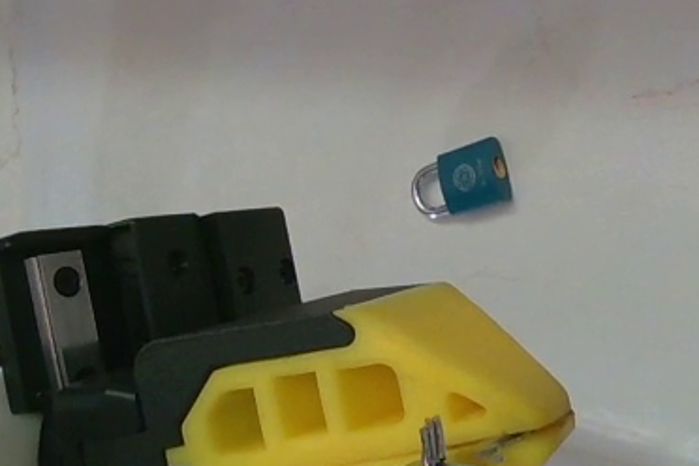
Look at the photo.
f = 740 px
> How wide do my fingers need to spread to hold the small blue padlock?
Close to 2.3 centimeters.
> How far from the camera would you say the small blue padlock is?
Its depth is about 27.7 centimeters.
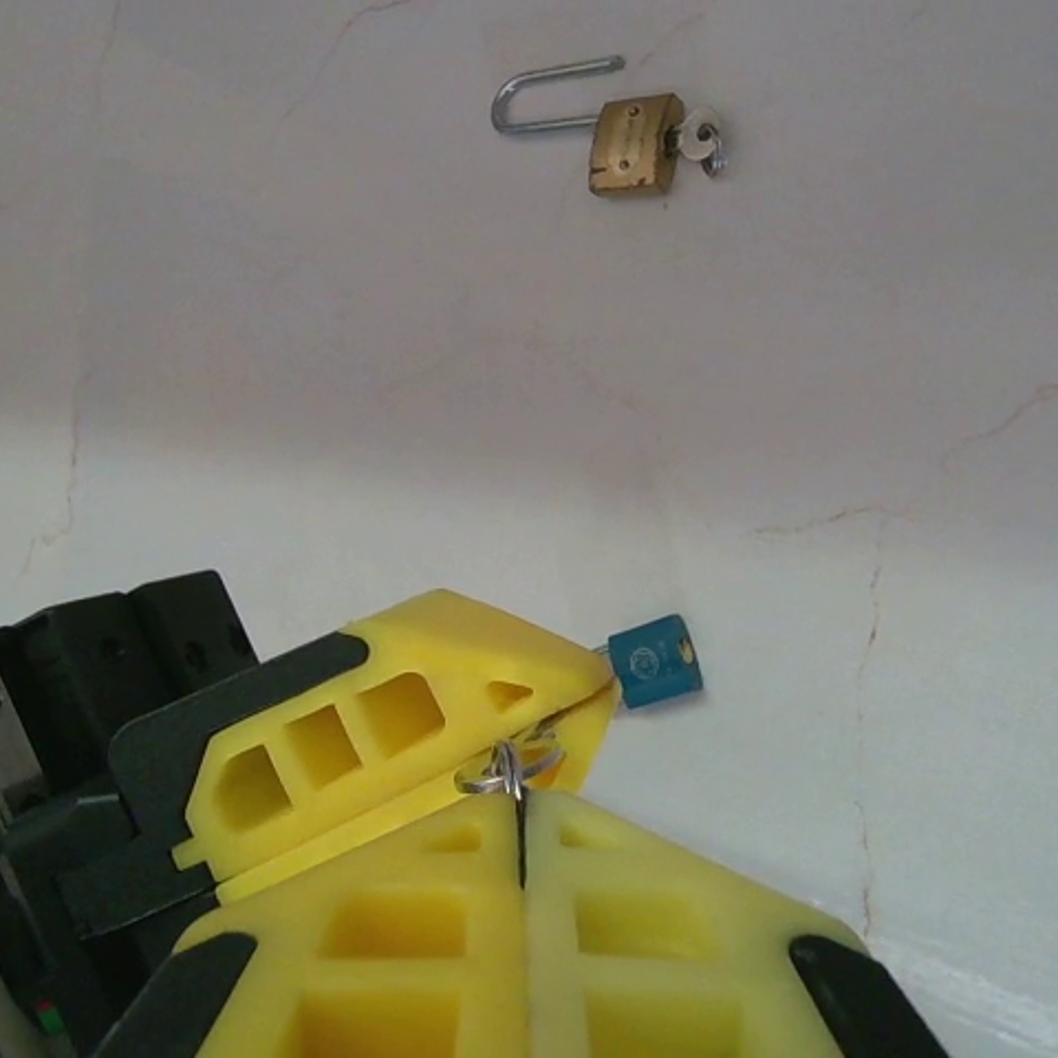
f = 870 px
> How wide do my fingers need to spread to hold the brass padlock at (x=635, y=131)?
Close to 2.6 centimeters.
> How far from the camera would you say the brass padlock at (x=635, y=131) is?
Its depth is about 27.5 centimeters.
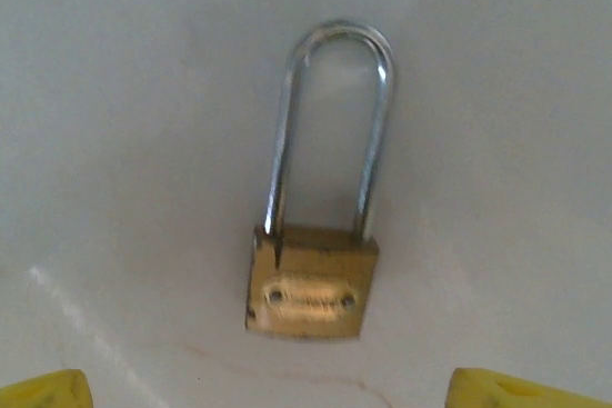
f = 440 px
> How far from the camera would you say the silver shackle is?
Its depth is about 9.4 centimeters.
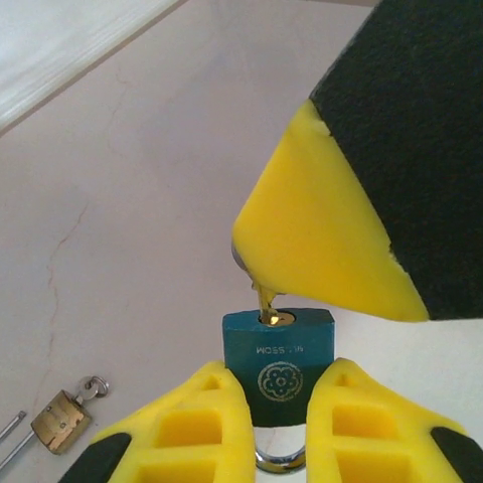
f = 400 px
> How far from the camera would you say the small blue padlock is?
Its depth is about 8.5 centimeters.
